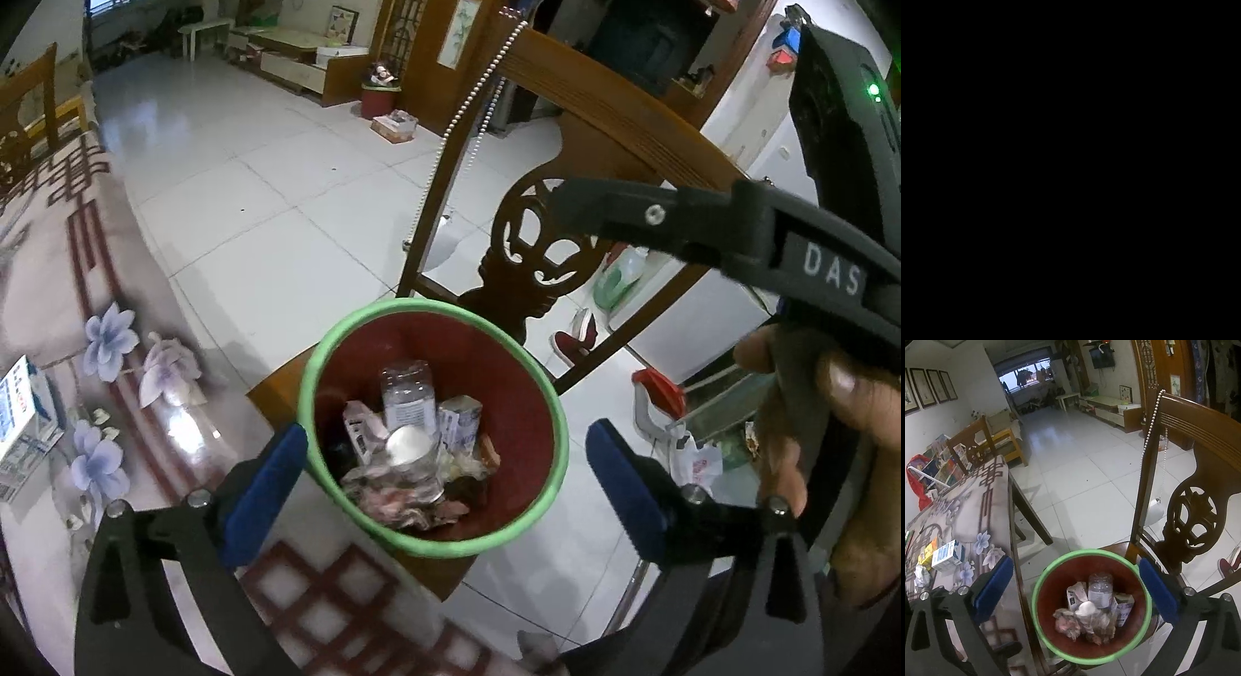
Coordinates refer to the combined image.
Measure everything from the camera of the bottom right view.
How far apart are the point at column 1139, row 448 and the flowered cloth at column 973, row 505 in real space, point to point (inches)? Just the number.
75.0

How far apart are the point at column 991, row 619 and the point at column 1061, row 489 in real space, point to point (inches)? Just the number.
56.5

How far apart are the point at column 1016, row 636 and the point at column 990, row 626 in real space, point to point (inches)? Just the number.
2.1

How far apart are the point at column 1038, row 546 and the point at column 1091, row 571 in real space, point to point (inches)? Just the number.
34.7

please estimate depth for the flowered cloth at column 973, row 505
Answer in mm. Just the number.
463

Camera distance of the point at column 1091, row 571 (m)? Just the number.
0.387

